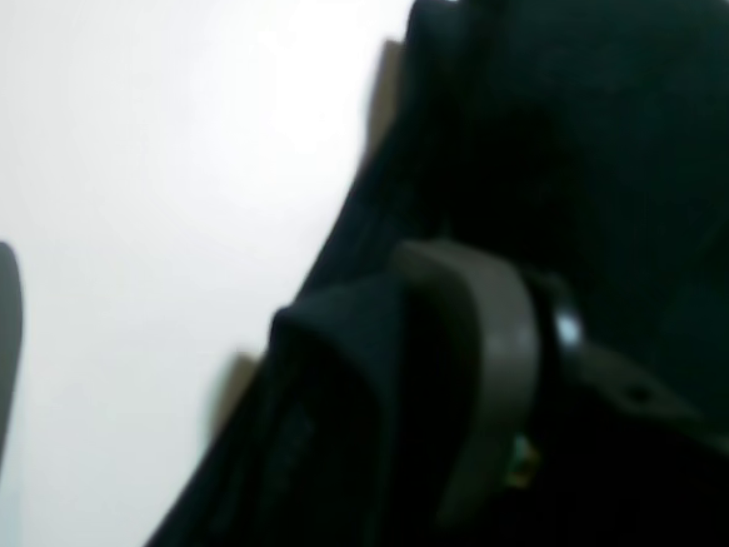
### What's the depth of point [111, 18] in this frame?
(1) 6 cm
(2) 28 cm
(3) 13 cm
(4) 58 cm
3

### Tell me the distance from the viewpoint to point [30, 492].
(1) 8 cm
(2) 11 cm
2

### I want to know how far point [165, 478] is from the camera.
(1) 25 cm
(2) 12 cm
2

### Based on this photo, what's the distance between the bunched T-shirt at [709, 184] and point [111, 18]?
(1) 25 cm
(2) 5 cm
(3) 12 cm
3

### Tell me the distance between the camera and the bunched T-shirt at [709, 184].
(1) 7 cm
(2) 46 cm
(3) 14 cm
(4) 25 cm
3

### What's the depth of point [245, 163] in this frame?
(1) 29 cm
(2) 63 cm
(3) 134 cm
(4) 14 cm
4

